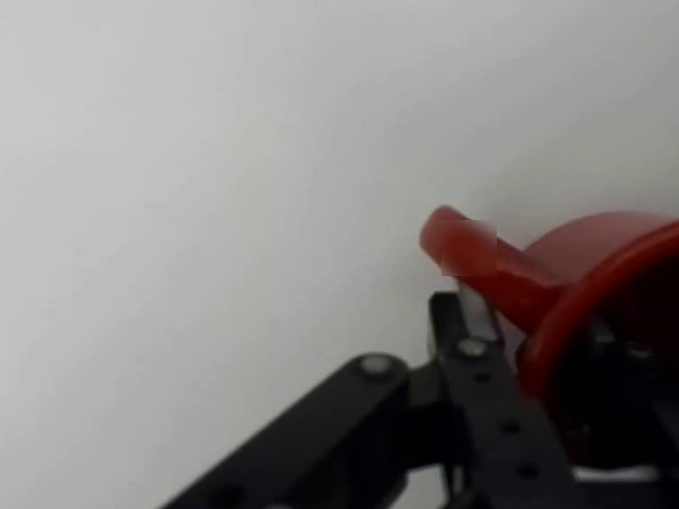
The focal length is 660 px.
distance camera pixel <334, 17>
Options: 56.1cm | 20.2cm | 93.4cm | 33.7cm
20.2cm
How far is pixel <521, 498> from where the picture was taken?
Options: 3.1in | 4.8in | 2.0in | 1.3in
3.1in
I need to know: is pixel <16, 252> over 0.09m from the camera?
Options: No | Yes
Yes
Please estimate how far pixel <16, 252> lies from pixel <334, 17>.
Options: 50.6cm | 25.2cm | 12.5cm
12.5cm
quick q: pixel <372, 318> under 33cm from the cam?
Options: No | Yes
Yes
